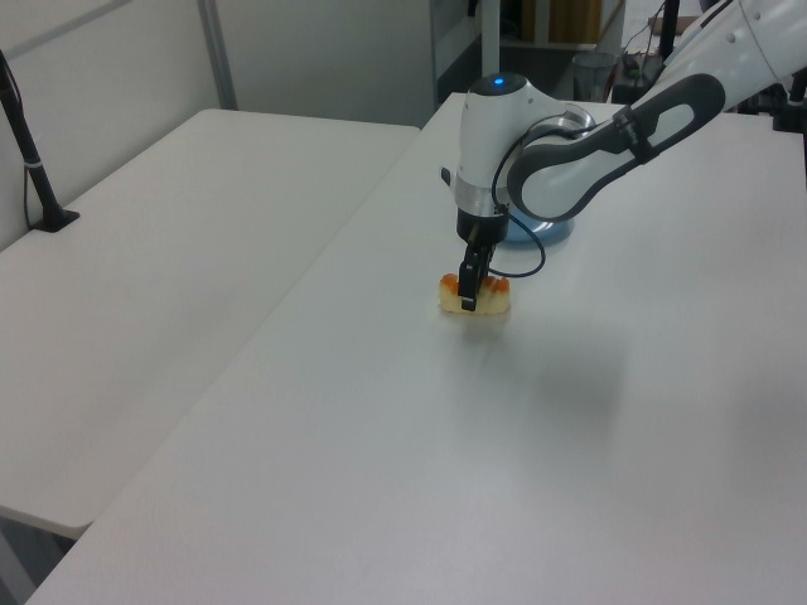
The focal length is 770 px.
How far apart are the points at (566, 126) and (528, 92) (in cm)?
6.4
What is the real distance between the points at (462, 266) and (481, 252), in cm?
3.6
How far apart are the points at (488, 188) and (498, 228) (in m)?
0.079
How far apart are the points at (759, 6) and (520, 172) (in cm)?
30.0
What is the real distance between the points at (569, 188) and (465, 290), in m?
0.271
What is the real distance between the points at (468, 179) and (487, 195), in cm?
3.3
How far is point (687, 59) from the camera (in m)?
0.833
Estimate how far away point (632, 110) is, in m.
0.854
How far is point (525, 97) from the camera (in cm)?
94.9
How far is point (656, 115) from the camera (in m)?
0.840
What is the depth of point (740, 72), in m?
0.824
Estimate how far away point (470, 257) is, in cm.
109.7
